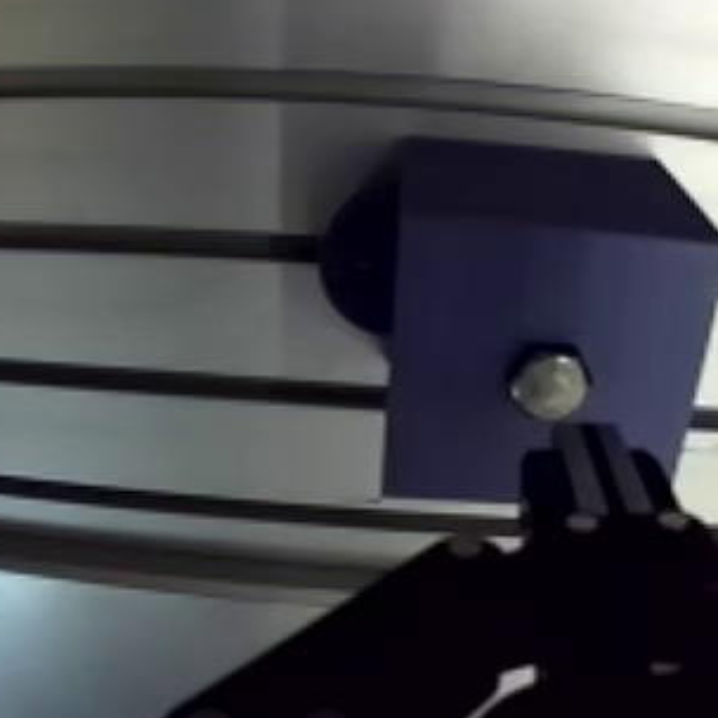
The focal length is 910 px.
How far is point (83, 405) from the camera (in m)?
0.296
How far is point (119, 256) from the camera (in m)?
0.269
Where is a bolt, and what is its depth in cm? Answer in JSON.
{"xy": [546, 386], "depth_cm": 20.6}
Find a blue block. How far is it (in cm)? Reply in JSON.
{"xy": [480, 275], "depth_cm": 19.7}
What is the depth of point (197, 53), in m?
0.238
